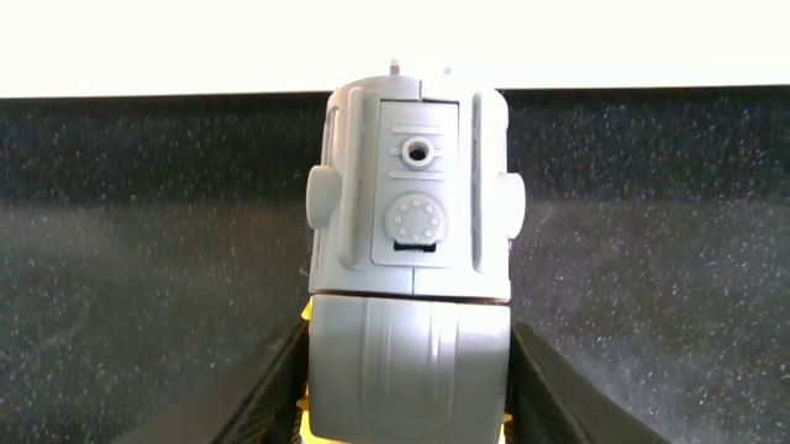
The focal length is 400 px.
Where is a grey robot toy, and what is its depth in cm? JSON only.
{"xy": [414, 222], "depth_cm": 8.2}
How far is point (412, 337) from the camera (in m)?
0.078
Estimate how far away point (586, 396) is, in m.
0.063
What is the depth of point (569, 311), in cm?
22.0
